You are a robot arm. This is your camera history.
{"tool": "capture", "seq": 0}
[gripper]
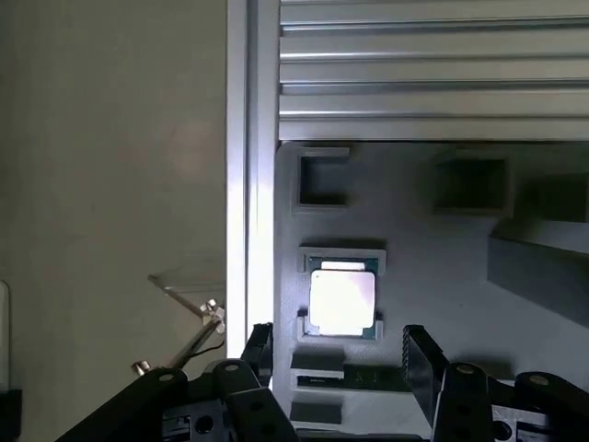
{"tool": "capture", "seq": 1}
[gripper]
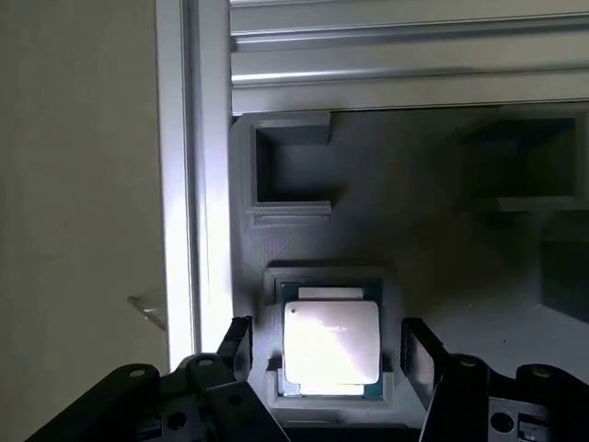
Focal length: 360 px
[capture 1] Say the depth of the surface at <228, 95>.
0.179 m.
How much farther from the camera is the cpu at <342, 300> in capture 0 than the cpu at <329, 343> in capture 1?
0.077 m.
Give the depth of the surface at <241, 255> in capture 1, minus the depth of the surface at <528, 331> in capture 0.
-0.066 m.
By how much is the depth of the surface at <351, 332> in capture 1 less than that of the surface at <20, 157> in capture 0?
0.991 m.
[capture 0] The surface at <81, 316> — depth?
1.150 m.
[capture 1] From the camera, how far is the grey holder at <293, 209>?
0.142 m.
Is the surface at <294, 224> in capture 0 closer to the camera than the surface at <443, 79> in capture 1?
No.
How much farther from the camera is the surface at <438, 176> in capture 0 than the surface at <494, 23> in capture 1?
0.070 m.
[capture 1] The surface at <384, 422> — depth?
0.171 m.
